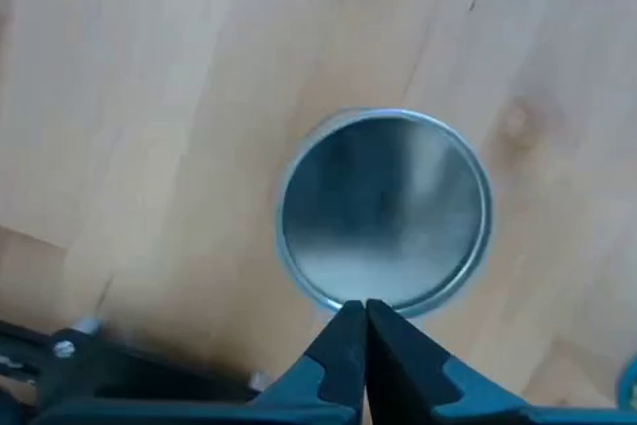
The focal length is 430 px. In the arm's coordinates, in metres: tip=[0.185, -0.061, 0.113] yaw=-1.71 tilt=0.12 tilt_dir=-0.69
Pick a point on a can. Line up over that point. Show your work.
Can: pixel (384, 210)
Where the gripper would land: (344, 273)
Gap right in the picture ≈ 0.012 m
Gap up in the picture ≈ 0.021 m
Picture right, in the arm's axes = (cos(yaw), sin(yaw)) = (cos(-1.71), sin(-1.71)) = (-0.139, -0.990)
Picture up, in the arm's axes = (-sin(yaw), cos(yaw)) = (0.990, -0.139)
Move = gap right · picture right + gap up · picture up = 0.012 · (-0.139, -0.990) + 0.021 · (0.990, -0.139) = (0.019, -0.015) m
Goal = tip + move = (0.185, -0.061) + (0.019, -0.015) = (0.204, -0.076) m
Length of the move = √(0.019² + (-0.015)²) = 0.024 m
Lined up already (within 0.02 m)? 0.024 ≥ 0.02, so no
